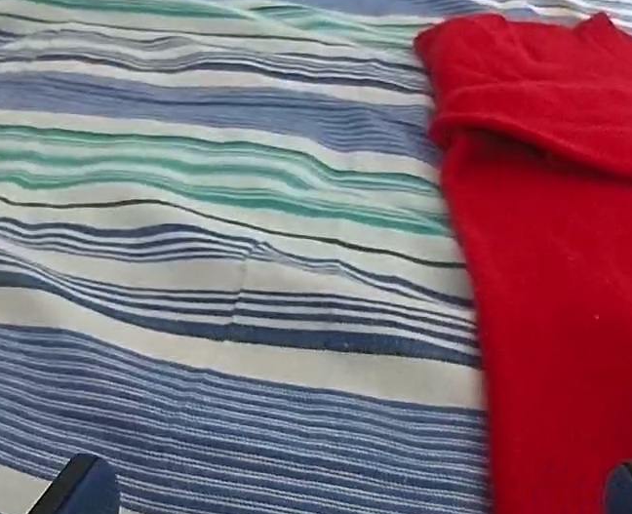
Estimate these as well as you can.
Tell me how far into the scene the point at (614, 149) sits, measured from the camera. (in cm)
The point at (614, 149) sits about 26 cm away.
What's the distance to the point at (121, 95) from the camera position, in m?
Roughly 0.32 m.
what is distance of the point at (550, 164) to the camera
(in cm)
Around 26 cm.
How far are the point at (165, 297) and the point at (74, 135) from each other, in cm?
Close to 14 cm.
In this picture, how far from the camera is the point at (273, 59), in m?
Approximately 0.35 m.
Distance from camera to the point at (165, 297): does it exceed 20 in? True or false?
false
